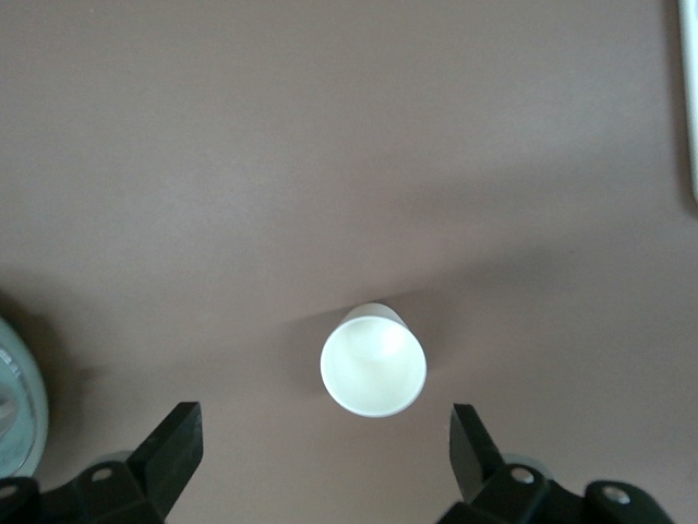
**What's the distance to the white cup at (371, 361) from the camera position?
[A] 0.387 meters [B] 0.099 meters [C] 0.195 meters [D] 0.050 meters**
[A] 0.387 meters

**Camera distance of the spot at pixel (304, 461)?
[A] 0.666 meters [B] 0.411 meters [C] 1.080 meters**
[B] 0.411 meters

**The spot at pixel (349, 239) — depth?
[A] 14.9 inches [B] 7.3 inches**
[A] 14.9 inches

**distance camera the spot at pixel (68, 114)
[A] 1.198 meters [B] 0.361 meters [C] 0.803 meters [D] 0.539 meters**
[B] 0.361 meters

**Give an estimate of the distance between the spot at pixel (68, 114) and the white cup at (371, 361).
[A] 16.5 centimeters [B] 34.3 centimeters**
[B] 34.3 centimeters

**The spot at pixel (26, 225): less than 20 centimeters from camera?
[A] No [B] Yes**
[A] No

